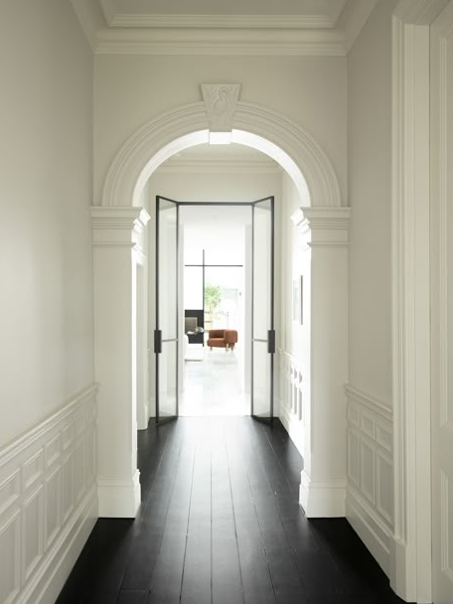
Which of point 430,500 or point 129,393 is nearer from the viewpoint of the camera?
point 430,500

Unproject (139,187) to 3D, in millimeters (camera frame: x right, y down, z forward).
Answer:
(-650, -858, 3767)

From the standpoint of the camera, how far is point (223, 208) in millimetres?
7986

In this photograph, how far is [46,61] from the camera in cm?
256

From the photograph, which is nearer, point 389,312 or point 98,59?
point 389,312

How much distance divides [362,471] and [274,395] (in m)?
3.50

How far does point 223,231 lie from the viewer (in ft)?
39.6

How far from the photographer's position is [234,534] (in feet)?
10.9

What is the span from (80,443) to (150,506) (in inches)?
38.2

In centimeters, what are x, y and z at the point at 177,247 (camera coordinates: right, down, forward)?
(-68, -75, 700)

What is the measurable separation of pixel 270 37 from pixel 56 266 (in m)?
2.30

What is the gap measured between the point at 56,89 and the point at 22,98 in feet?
1.89

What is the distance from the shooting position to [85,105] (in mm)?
3449

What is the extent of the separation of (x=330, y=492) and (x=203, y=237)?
10.6 m

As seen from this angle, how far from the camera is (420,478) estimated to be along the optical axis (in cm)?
260

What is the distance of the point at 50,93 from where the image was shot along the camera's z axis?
103 inches

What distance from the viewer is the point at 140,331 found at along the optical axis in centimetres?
604

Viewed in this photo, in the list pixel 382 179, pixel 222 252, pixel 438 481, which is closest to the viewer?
pixel 438 481

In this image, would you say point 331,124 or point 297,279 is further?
point 297,279

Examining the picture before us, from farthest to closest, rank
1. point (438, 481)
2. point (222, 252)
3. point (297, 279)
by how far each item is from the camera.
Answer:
point (222, 252)
point (297, 279)
point (438, 481)

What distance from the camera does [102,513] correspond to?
3582mm

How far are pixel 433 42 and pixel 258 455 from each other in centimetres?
394

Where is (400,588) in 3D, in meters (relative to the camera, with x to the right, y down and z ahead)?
(0.90, 1.48, 2.61)
